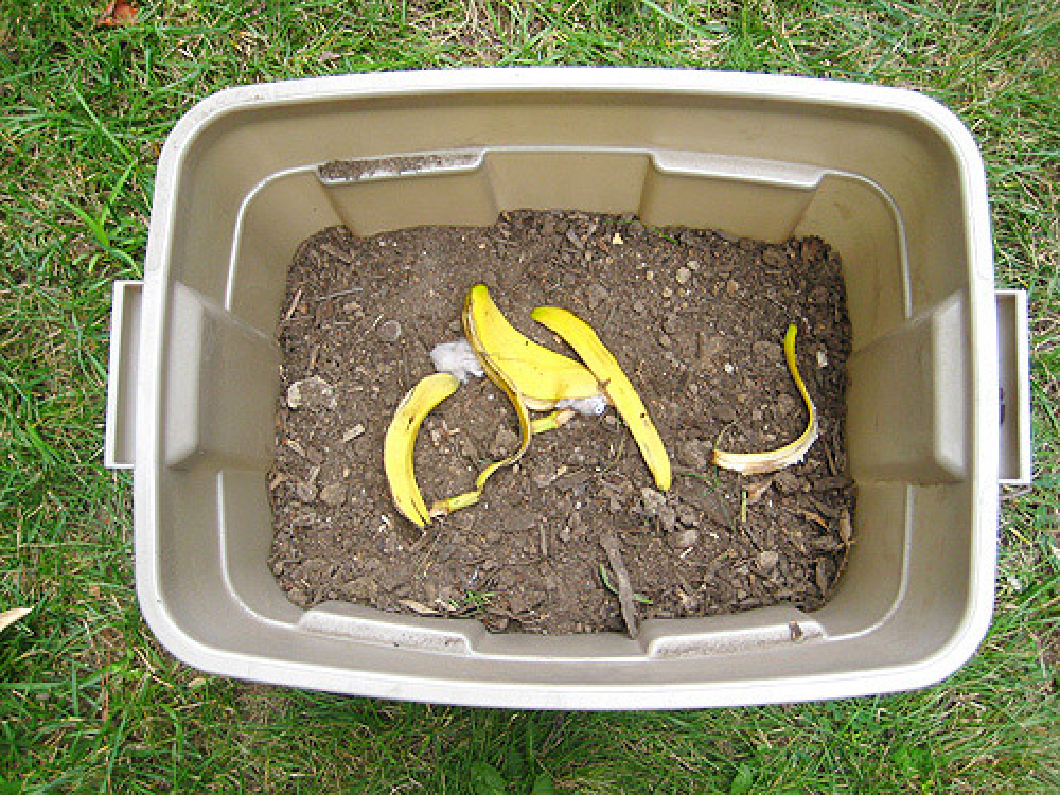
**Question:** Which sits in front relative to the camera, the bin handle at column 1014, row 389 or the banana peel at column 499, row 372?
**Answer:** bin handle

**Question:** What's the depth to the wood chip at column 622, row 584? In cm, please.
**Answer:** 80.6

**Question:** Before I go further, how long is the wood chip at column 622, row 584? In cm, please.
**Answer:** 8.7

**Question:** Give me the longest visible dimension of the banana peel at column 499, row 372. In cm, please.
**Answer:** 17.5

